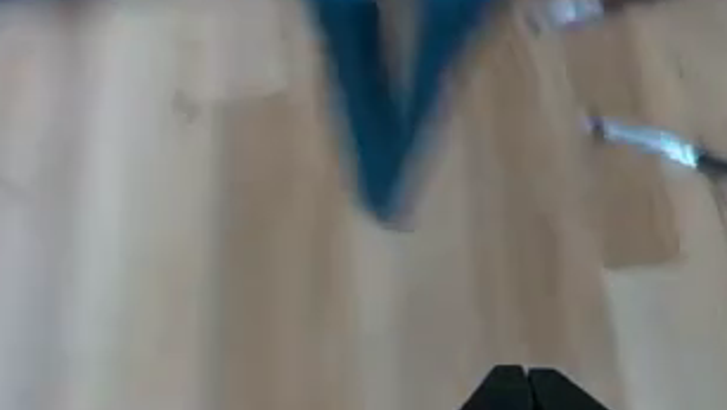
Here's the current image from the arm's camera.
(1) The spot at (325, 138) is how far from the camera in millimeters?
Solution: 361 mm
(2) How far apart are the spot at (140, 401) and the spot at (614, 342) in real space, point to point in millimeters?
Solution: 190 mm
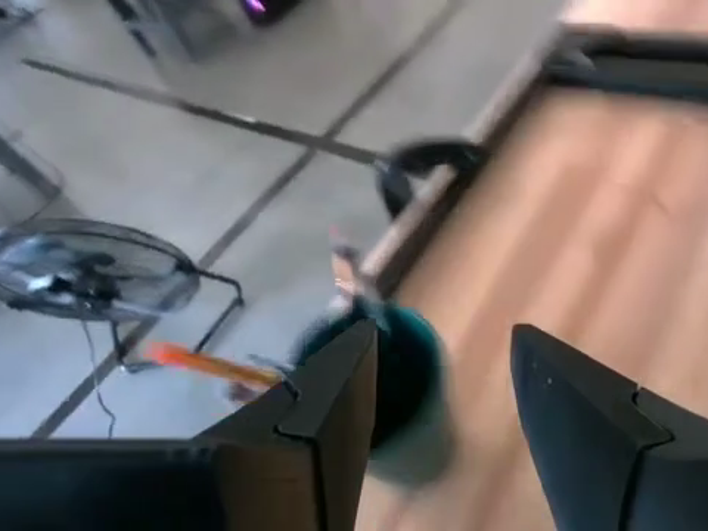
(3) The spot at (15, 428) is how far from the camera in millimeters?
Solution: 1678 mm
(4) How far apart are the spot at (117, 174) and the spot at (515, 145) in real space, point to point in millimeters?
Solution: 2472 mm
